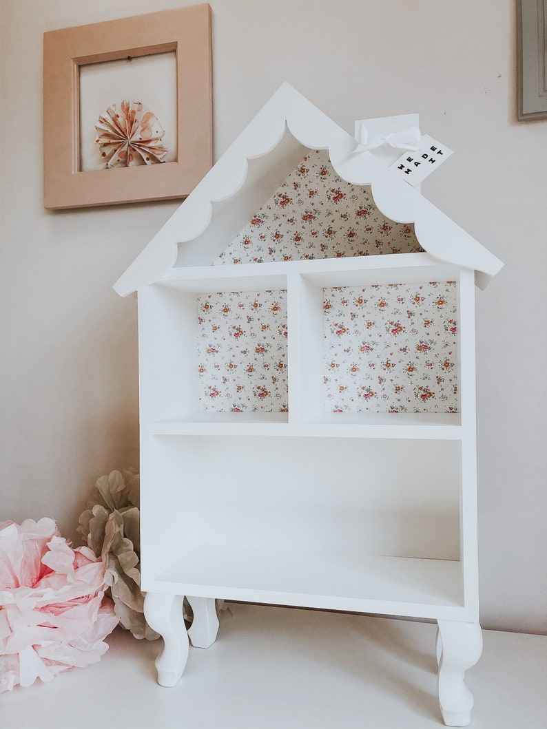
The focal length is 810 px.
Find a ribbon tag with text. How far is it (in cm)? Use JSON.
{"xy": [421, 160], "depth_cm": 77.8}
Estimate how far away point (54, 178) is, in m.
1.072
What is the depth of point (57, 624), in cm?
82.5
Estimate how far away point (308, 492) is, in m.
0.921
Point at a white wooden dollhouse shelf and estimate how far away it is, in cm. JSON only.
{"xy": [308, 394], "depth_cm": 82.9}
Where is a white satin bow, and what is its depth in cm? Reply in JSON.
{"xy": [388, 139], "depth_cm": 76.8}
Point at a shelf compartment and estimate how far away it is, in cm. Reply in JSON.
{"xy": [303, 518], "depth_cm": 91.9}
